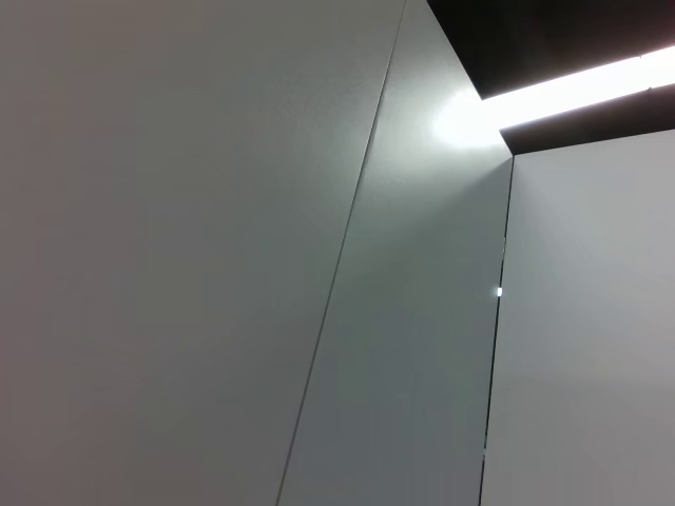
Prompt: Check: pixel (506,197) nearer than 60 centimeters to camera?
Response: Nope.

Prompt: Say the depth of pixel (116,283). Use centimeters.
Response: 43.3 centimeters.

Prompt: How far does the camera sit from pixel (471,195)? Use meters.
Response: 1.008 meters.

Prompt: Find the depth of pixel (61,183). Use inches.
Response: 16.1 inches.

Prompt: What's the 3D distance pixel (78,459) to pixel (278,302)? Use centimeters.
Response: 22.2 centimeters.

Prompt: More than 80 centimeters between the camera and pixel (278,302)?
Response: Nope.

